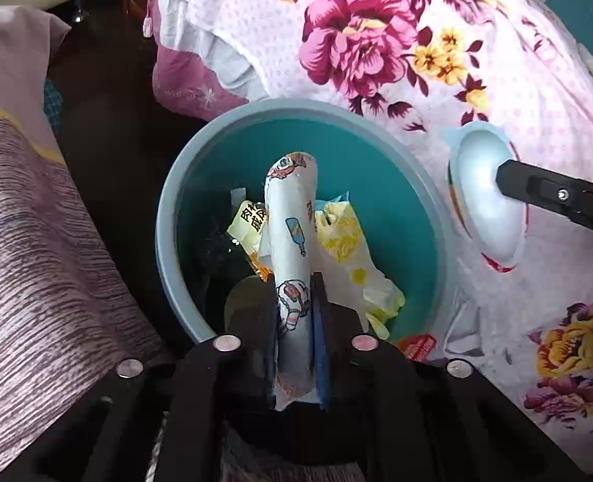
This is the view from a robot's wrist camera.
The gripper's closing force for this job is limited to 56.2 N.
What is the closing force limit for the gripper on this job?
56.2 N
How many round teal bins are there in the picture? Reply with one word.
One
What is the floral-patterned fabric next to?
The floral-patterned fabric is next to a round bin with wrappers in it.
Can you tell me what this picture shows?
A black gripper holds a rolled white item with colourful cartoon prints over a teal bin containing wrappers, with floral fabric on one side and striped fabric on the other.
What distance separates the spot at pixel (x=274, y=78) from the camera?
Somewhere near 30.4cm.
